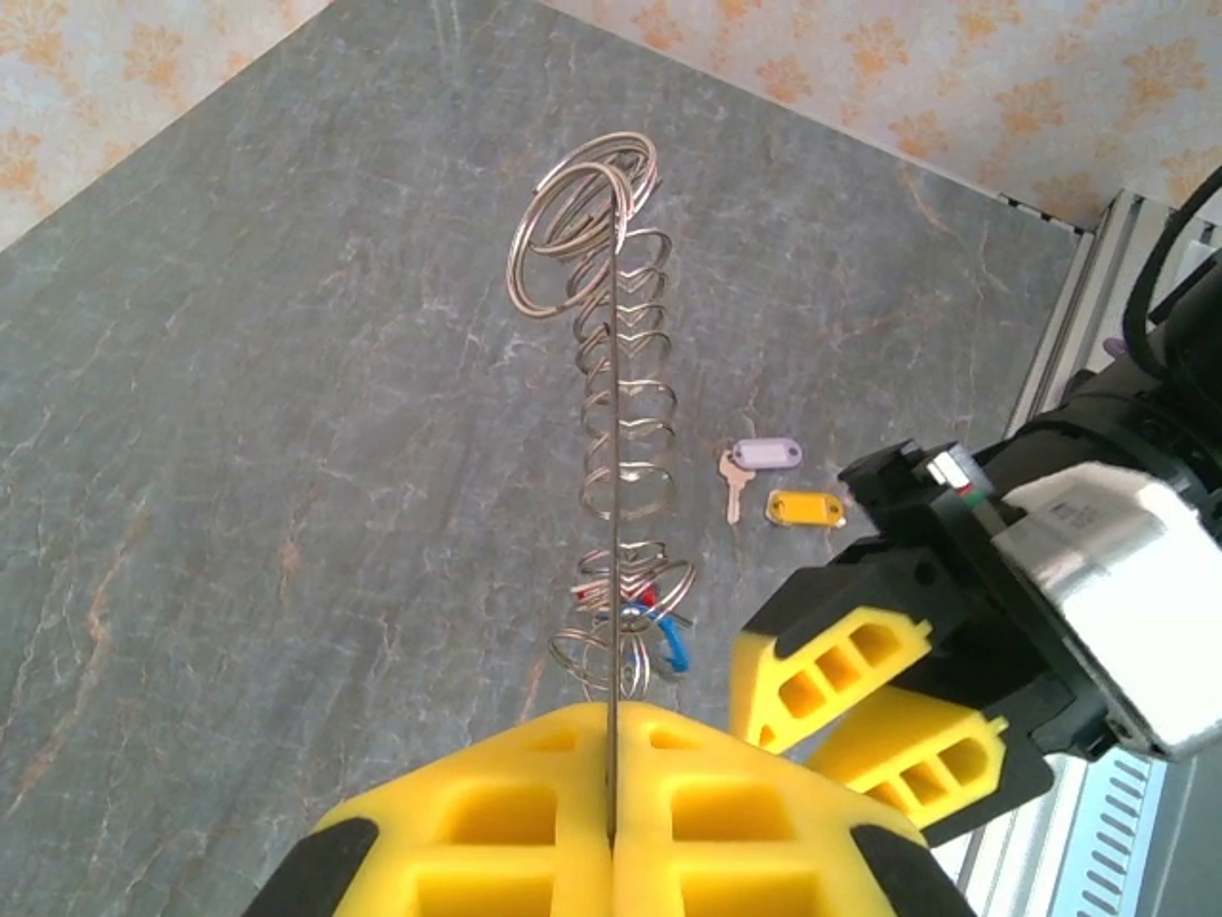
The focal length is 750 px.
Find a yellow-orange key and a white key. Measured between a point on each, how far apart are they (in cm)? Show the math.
Yellow-orange key: pixel (791, 507), depth: about 49.3 cm
White key: pixel (736, 476), depth: about 50.5 cm
Difference in the image plane: about 3.9 cm
Depth difference = 50.5 - 49.3 = 1.2 cm
Distance = sqrt(difference in the image plane^2 + depth difference^2) = sqrt(3.9^2 + 1.2^2) = 4.1 cm
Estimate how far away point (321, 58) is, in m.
0.677
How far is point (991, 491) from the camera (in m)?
0.202
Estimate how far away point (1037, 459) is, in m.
0.218
